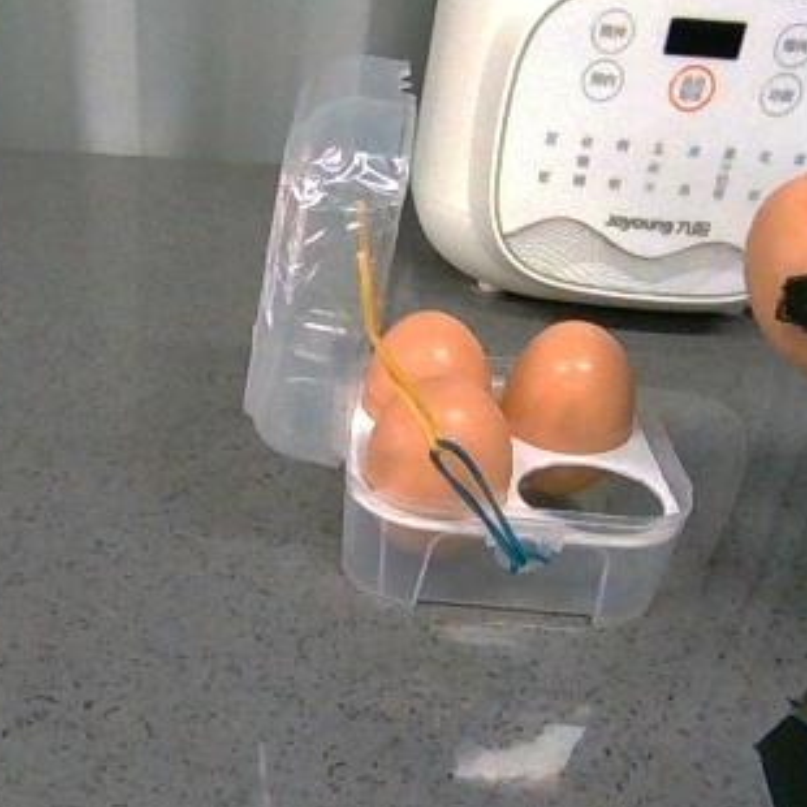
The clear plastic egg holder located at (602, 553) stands 138 mm high.
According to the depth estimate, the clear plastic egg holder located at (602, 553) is 285 mm from the camera.
